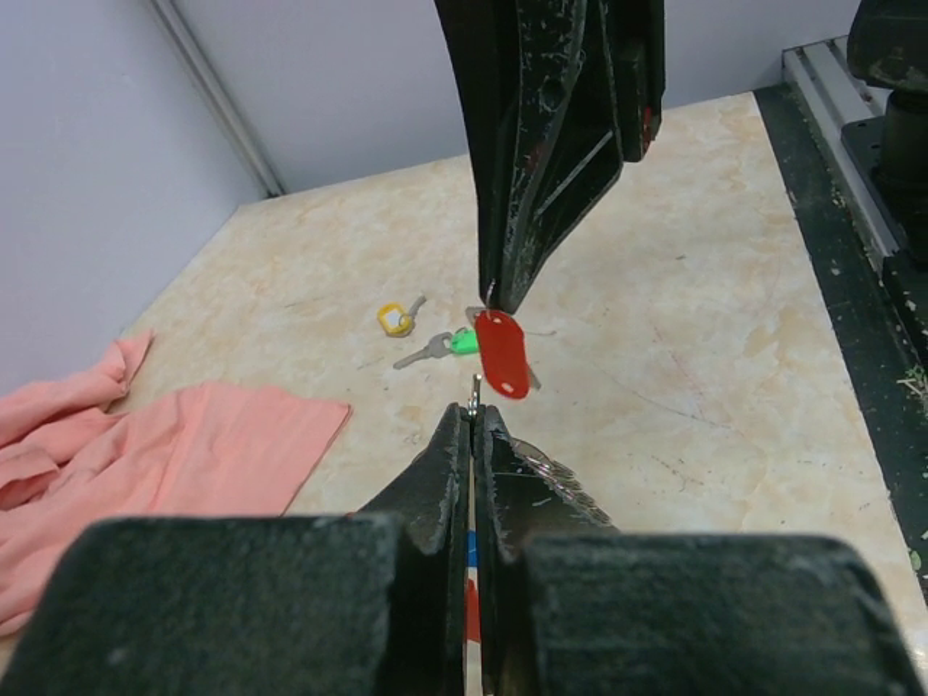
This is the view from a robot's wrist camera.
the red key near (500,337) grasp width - 0.017 metres.
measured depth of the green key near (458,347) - 0.439 metres.
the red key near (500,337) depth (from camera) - 0.216 metres.
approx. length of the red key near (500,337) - 0.036 metres.
